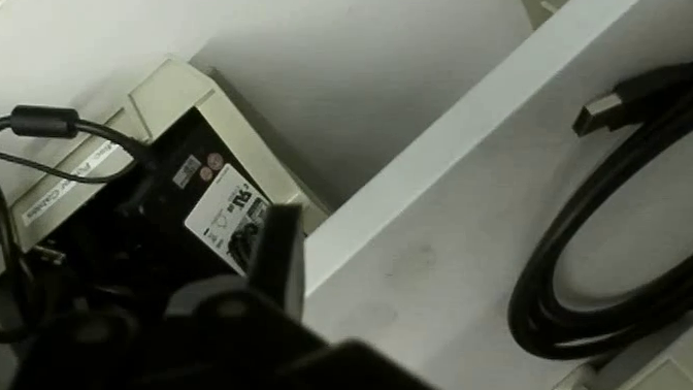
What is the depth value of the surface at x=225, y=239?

17.8 inches.

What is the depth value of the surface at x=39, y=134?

17.1 inches.

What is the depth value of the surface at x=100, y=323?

4.3 inches.

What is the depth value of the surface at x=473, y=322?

11.3 inches.

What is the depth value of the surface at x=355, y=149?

25.6 inches.

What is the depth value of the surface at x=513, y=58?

9.2 inches.

